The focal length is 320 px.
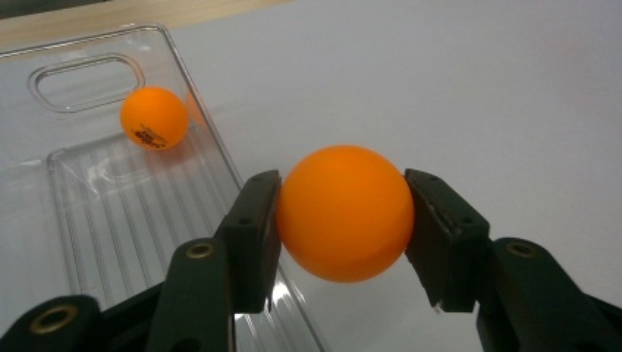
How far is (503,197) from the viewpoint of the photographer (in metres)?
0.23

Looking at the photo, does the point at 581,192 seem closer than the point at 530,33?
Yes

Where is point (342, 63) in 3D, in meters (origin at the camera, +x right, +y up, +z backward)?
(0.028, 0.101, -0.287)

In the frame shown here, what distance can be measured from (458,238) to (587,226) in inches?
9.12

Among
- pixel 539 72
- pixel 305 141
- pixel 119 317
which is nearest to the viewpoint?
pixel 119 317

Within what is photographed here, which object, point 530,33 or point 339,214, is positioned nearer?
point 339,214

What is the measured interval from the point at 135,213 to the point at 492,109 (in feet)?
0.96

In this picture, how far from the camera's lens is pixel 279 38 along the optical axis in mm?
295

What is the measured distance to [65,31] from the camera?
297 millimetres

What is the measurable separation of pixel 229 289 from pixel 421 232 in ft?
0.16

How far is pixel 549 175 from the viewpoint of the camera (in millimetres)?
247

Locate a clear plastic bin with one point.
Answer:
[96, 213]

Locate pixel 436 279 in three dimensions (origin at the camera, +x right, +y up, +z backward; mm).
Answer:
(30, -25, -76)

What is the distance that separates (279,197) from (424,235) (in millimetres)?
40

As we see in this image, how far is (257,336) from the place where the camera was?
0.17 metres

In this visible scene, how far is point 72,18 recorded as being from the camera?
0.31 meters

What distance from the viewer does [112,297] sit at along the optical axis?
0.555ft

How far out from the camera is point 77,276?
17.3 centimetres

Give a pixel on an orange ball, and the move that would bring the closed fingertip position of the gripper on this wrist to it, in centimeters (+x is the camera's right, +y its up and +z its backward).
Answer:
(344, 213), offset (-0.2, -0.1, 4.4)
